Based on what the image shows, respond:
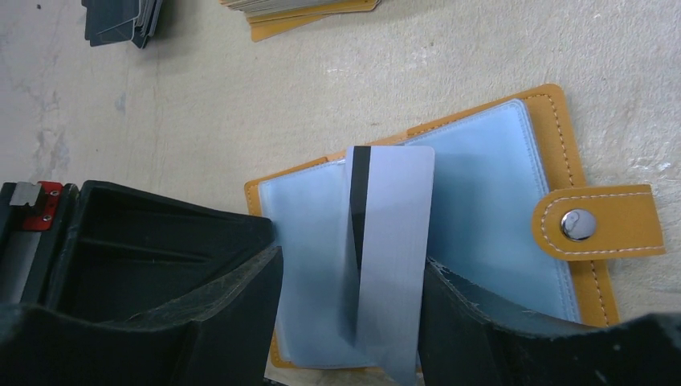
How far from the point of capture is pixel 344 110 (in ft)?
0.564

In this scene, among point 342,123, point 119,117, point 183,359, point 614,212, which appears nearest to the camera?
point 183,359

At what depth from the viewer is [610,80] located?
11.8 centimetres

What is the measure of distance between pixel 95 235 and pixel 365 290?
0.106 m

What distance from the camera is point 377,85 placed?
0.163 metres

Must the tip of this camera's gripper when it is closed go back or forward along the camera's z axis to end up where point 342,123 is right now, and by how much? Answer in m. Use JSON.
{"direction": "forward", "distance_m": 0.024}

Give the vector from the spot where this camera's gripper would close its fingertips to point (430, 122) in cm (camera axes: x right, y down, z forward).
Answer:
(3.8, -5.8, 0.1)

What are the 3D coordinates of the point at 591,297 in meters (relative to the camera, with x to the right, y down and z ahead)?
(0.083, 0.034, 0.117)

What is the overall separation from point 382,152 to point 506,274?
0.210ft

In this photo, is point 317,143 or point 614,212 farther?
point 317,143

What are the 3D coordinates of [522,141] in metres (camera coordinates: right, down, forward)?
(0.063, -0.020, 0.124)

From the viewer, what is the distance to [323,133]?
178 mm

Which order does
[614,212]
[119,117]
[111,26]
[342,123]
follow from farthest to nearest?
[119,117], [111,26], [342,123], [614,212]

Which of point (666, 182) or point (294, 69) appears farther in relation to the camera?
point (294, 69)

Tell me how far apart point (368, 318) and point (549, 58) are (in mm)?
114

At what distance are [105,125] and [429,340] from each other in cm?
31.0

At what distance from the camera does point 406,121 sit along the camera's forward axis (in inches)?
6.13

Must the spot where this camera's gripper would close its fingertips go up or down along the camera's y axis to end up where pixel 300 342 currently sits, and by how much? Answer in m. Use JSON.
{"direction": "down", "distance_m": 0.046}

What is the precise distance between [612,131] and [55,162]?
0.438 m

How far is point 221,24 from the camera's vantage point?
0.216m

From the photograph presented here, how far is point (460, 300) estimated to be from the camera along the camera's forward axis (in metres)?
0.087

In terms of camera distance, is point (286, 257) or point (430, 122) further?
point (286, 257)

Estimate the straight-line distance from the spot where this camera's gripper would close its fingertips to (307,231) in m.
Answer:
0.028

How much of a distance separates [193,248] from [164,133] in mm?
133

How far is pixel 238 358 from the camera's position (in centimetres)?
8.7

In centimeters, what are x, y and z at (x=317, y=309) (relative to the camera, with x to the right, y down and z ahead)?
(-1.4, 5.3, 16.7)

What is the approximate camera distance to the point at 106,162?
289 mm
